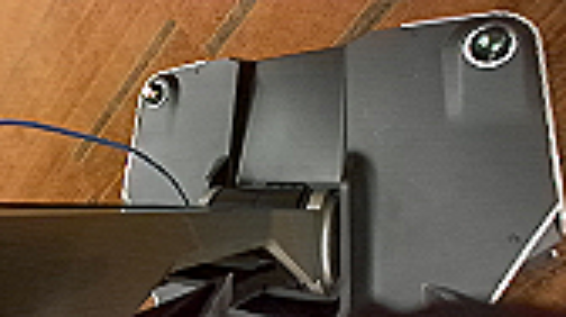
camera range to the spot at x=523, y=62: 14 inches
the spot at x=203, y=298 depth from viewpoint: 4 inches
the spot at x=257, y=65 camera depth: 21 inches
